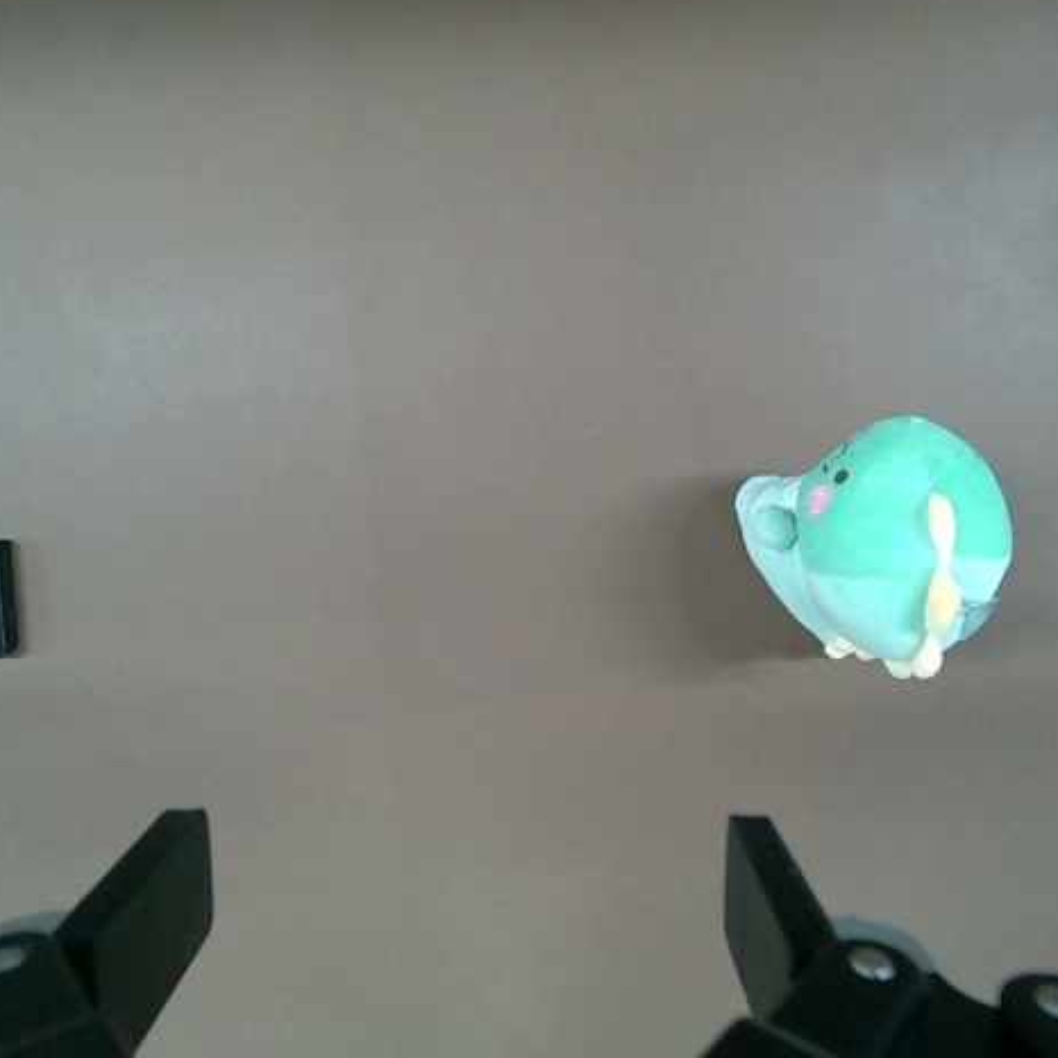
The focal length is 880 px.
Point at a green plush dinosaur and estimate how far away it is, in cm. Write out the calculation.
Location: (884, 546)
Edges: (842, 448), (939, 666)
Span in the image = √((939 − 842)² + (666 − 448)²) = 239 px
Real span ≈ 11.9 cm
Distance = focal length × real span ÷ span in the image = 880 × 11.9 ÷ 239 = 43.8 cm
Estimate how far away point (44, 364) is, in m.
0.609
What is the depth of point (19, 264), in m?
0.603
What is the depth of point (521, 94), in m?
0.582
